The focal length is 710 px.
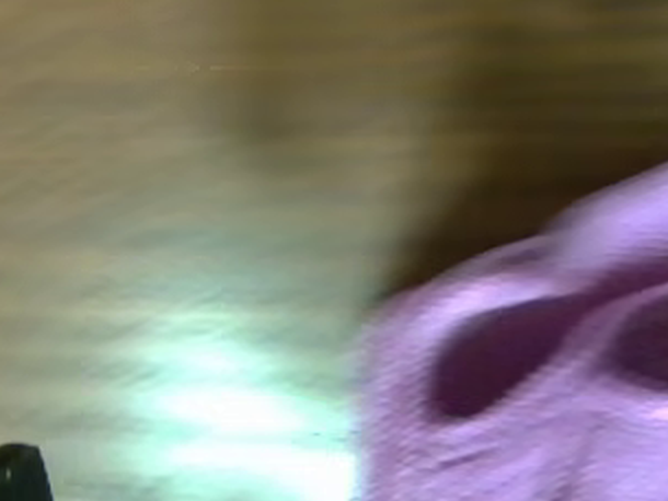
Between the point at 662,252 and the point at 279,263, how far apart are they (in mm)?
82

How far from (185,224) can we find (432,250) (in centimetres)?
5.5

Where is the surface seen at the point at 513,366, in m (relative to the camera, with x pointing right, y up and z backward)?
(0.039, -0.025, -0.152)

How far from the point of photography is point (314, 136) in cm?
15.1

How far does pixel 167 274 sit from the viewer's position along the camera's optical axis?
162 mm

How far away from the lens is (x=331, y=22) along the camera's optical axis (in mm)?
145

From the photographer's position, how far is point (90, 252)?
0.162 meters

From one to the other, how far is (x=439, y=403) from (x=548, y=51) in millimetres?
78

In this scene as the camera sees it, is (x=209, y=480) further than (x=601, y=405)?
Yes

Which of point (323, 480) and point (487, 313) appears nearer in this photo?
point (487, 313)

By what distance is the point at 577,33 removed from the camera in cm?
14.2

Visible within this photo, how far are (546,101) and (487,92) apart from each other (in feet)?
0.041

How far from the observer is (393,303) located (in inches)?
6.30

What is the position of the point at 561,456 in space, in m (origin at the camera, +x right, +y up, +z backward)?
(0.050, -0.045, -0.154)

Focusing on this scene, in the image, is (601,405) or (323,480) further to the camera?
(323,480)

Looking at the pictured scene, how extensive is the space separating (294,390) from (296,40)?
0.259 feet

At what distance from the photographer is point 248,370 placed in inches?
6.57

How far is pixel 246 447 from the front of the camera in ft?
0.565

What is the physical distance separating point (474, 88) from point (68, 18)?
85 mm

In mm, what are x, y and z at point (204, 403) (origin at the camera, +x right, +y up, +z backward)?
(-30, -36, -170)

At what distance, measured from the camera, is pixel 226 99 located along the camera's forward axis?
0.151 meters
